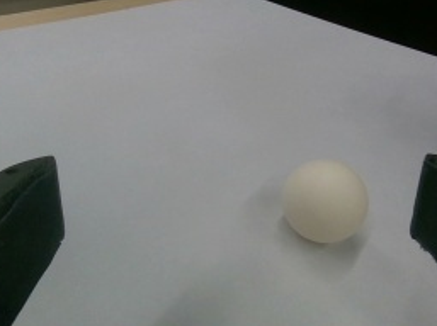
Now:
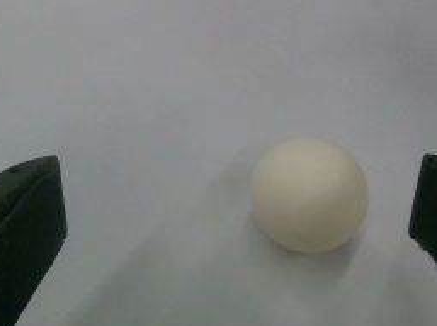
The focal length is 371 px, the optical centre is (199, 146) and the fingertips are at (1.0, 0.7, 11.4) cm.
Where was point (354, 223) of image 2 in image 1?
[358, 220]
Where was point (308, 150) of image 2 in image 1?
[325, 166]
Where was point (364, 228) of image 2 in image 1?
[368, 236]
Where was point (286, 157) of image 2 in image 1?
[309, 169]
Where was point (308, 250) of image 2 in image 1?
[326, 240]
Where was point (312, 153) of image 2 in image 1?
[328, 168]
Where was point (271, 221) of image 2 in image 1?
[298, 216]
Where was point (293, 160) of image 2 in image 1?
[314, 172]
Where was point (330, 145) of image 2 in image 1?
[341, 165]
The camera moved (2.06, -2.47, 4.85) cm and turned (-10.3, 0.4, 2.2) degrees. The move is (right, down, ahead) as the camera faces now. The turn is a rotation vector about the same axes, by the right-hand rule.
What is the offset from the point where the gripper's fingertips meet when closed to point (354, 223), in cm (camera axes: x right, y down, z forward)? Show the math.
In image 1: (358, 220)
Lens distortion: small
Without the rotation = (358, 220) rotated by (10.3, -0.4, -2.2) degrees = (354, 146)
Parallax in y = 146 - 223 = -77 px
Pixels from centre = 146 - 146 = 0 px
Depth = (focal length * move down - pixels from centre * move ahead) / parallax = (371 * (-2.47) - 0 * 4.85) / (-77) = (-916.37 - 0) / (-77) = -916.37 / (-77) = 11.9 cm
Right of the camera = (x - centre x) * depth / focal length = (354 - 199) * 11.9 / 371 = 5.0 cm
Down from the camera = (y - centre y) * depth / focal length = (223 - 146) * 11.9 / 371 = 2.5 cm
From the fingertips = (right, down, depth) - fingertips = (5.0, 2.5, 11.9) - (1.0, 0.7, 11.4) = (4.0, 1.8, 0.5) cm
Between the fingers? no
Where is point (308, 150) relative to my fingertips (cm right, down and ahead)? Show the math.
In image 1: (325, 166)
Lens distortion: small
Without the rotation = (325, 166) rotated by (10.3, -0.4, -2.2) degrees = (322, 94)
Parallax in y = 94 - 150 = -56 px
Pixels from centre = 94 - 146 = -52 px
Depth = (focal length * move down - pixels from centre * move ahead) / parallax = (371 * (-2.47) - (-52) * 4.85) / (-56) = (-916.37 - (-252.2)) / (-56) = -664.17 / (-56) = 11.9 cm
Right of the camera = (x - centre x) * depth / focal length = (308 - 199) * 11.9 / 371 = 3.5 cm
Down from the camera = (y - centre y) * depth / focal length = (150 - 146) * 11.9 / 371 = 0.1 cm
From the fingertips = (right, down, depth) - fingertips = (3.5, 0.1, 11.9) - (1.0, 0.7, 11.4) = (2.5, -0.6, 0.5) cm
Between the fingers? maybe
